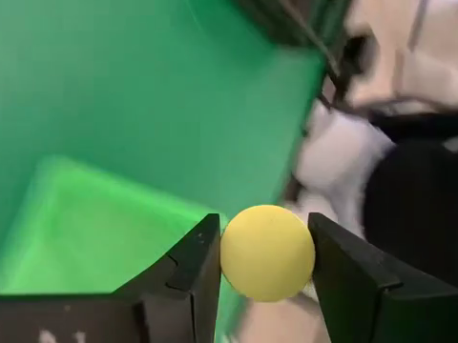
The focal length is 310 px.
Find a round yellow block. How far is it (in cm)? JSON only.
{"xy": [267, 251], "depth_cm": 9.2}
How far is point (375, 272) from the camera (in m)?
0.063
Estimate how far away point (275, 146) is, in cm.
29.8
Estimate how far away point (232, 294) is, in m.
0.279
